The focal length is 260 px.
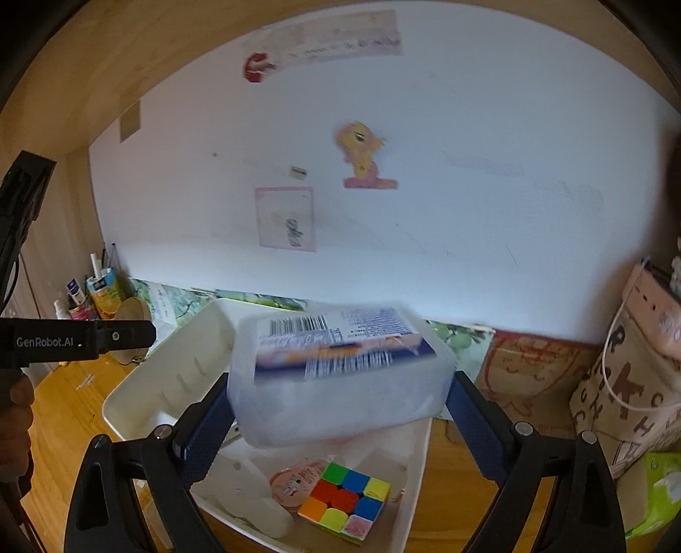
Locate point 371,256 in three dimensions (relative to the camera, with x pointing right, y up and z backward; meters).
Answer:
(0.026, 0.043, -0.252)

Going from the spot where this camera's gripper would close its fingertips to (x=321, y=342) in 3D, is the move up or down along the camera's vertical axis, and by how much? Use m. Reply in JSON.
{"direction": "up", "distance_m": 0.021}

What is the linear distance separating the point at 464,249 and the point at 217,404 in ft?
0.732

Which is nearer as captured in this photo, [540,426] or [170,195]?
[540,426]

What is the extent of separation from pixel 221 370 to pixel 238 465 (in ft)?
0.540

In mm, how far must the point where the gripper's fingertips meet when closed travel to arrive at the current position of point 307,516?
121

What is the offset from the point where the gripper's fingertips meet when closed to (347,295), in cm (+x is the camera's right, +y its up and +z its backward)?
(0.2, 4.2, -15.4)

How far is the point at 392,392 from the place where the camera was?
9.1 centimetres

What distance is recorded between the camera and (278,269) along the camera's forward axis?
29.5cm

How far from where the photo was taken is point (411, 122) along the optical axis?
177 millimetres

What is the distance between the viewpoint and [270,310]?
1.074 ft

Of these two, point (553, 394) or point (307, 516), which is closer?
point (307, 516)

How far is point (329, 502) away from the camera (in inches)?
5.90

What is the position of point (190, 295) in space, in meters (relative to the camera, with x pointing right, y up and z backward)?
(-0.248, 0.009, -0.370)

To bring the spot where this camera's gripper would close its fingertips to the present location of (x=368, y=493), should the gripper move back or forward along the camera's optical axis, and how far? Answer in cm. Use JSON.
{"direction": "forward", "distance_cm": 2.6}

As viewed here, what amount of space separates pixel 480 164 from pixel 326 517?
29.8 cm

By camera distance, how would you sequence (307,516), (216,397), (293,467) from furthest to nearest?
1. (293,467)
2. (307,516)
3. (216,397)

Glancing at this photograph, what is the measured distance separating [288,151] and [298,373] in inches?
8.67

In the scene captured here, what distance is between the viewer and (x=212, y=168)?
0.253 meters

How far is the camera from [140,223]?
340 mm

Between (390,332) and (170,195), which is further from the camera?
(170,195)

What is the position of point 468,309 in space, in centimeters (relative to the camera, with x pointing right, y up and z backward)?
(12.5, -0.9, -24.5)

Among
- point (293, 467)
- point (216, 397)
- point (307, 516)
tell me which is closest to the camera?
point (216, 397)

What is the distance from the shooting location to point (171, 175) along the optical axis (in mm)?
273

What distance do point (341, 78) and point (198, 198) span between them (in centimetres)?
22.4

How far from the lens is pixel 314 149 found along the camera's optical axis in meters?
0.214

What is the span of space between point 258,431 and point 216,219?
280mm
